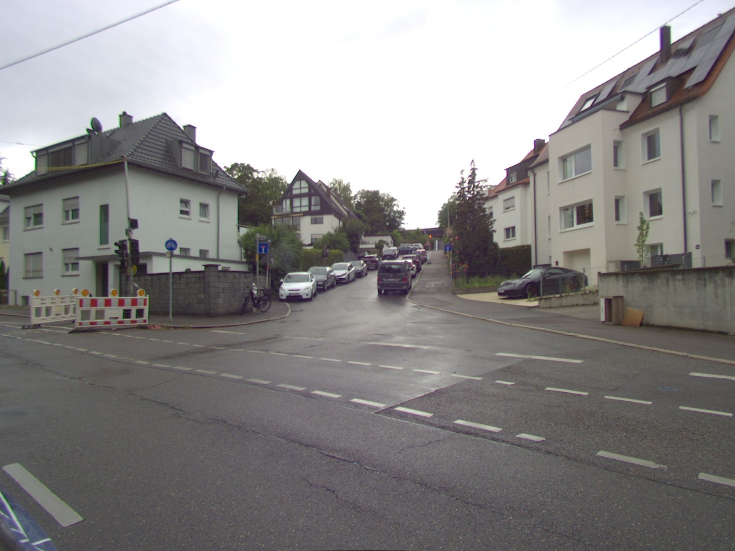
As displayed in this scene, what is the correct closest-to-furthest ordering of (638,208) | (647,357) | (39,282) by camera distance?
1. (647,357)
2. (638,208)
3. (39,282)

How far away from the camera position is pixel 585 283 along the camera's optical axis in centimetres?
1815

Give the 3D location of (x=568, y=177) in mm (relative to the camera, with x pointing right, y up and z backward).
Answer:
(12564, 5977, -28733)

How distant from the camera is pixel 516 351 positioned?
8734 millimetres

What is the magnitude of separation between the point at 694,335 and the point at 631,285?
2.92 meters

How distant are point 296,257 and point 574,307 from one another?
17.1 meters

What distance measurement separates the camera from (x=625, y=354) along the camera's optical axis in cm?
814

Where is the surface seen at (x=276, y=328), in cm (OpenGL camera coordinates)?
(-297, -168, -1487)

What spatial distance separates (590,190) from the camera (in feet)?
84.5

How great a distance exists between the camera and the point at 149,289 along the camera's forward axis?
19.6 meters

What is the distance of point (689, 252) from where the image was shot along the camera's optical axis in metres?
21.7

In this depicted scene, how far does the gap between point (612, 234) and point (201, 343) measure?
22.2 meters

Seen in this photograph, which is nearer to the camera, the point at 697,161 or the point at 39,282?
the point at 697,161

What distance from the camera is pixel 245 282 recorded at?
1859cm

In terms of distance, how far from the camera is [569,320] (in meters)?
14.5

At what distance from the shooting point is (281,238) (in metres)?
29.6

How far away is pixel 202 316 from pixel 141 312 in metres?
2.32

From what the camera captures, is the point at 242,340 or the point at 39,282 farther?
the point at 39,282

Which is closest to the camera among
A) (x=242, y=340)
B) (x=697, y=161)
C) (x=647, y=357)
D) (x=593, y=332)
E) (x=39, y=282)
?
(x=647, y=357)

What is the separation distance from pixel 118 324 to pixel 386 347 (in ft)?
32.6

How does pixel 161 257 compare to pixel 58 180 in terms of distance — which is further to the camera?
pixel 58 180

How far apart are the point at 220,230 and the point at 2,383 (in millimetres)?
23569

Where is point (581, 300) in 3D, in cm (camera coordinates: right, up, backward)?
(844, -95, -1809)
